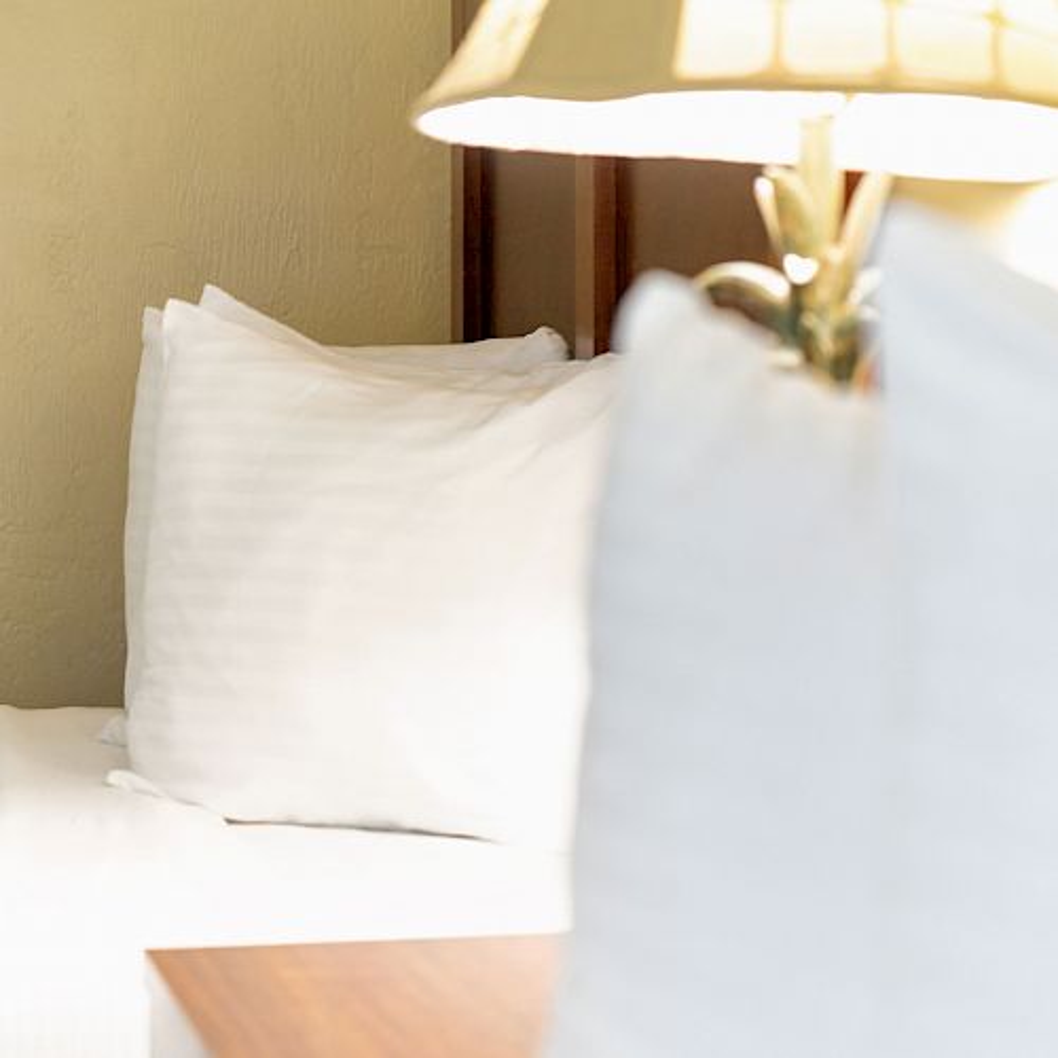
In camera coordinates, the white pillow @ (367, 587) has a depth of 3.3 metres.
